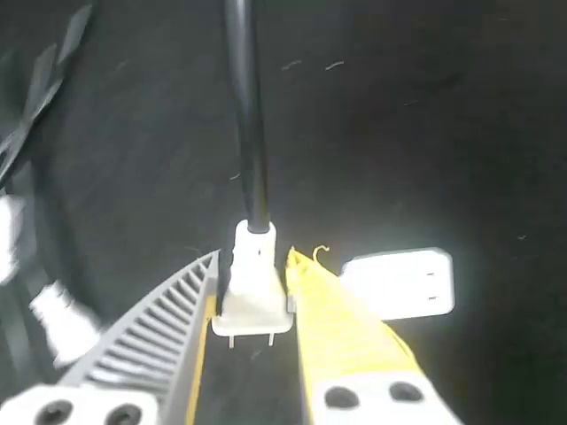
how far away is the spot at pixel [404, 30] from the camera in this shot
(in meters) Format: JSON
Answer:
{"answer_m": 0.212}
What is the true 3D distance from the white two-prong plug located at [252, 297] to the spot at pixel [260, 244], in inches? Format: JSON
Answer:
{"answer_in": 0.7}
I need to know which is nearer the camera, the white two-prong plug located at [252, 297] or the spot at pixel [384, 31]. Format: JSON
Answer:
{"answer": "white two-prong plug located at [252, 297]"}
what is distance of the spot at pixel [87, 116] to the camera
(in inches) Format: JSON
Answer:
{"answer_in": 8.8}
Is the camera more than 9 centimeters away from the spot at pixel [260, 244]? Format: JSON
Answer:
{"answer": true}
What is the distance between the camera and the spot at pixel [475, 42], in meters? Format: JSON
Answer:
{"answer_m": 0.210}
